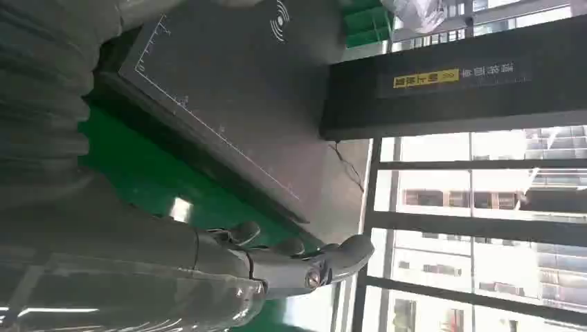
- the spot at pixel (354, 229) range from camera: 74.2 centimetres
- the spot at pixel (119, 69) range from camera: 20.7 centimetres
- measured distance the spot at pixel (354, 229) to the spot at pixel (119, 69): 63.9 centimetres
